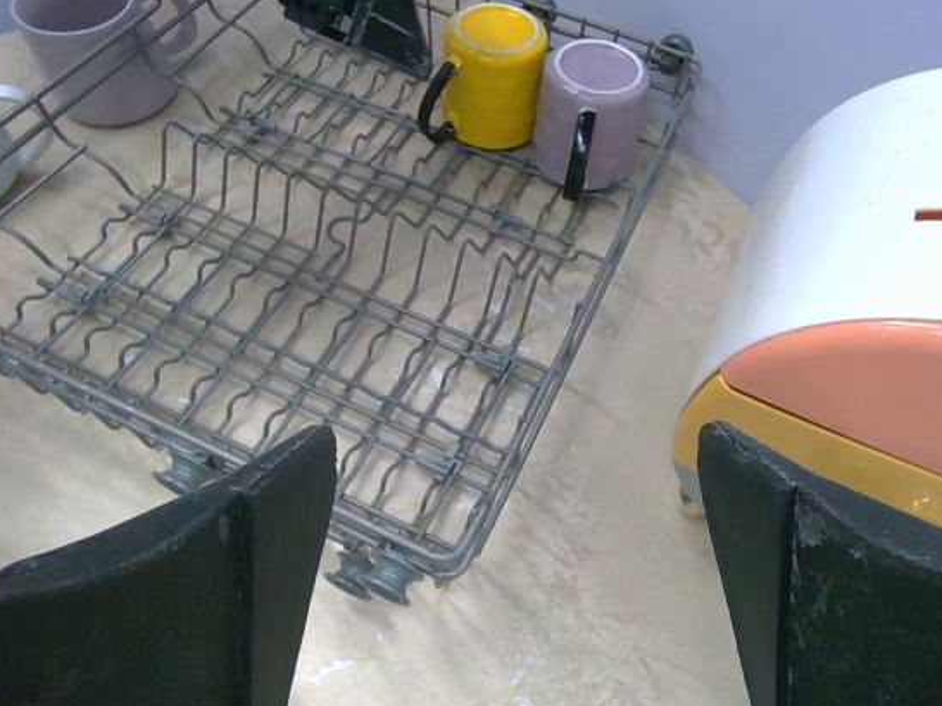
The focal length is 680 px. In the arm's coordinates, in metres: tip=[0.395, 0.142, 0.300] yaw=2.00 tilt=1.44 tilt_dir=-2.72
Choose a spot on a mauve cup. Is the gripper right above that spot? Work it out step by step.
Mauve cup: at (590, 116)
Where the gripper would land: (489, 646)
Gap right in the image ≈ 0.067 m
Gap up in the image ≈ 0.352 m
Image right, in the arm's axes = (cos(yaw), sin(yaw)) = (cos(2.00), sin(2.00)) = (-0.416, 0.909)
Image up, in the arm's axes = (-sin(yaw), cos(yaw)) = (-0.909, -0.416)
Move = gap right × image right + gap up × image up = 0.067 × (-0.416, 0.909) + 0.352 × (-0.909, -0.416) = (-0.348, -0.086) m
Target = tip + move = (0.395, 0.142) + (-0.348, -0.086) = (0.047, 0.056) m
Distance to move = √((-0.348)² + (-0.086)²) = 0.358 m
Lined up (within 0.02 m)? 0.358 ≥ 0.02, so no
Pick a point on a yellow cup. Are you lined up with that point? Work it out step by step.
Yellow cup: at (487, 78)
Where the gripper would land: (489, 646)
Gap right in the image ≈ -0.011 m
Gap up in the image ≈ 0.400 m
Image right, in the arm's axes = (cos(yaw), sin(yaw)) = (cos(2.00), sin(2.00)) = (-0.416, 0.909)
Image up, in the arm's axes = (-sin(yaw), cos(yaw)) = (-0.909, -0.416)
Move = gap right × image right + gap up × image up = -0.011 × (-0.416, 0.909) + 0.400 × (-0.909, -0.416) = (-0.359, -0.176) m
Target = tip + move = (0.395, 0.142) + (-0.359, -0.176) = (0.036, -0.034) m
Distance to move = √((-0.359)² + (-0.176)²) = 0.400 m
Lined up (within 0.02 m)? 0.400 ≥ 0.02, so no
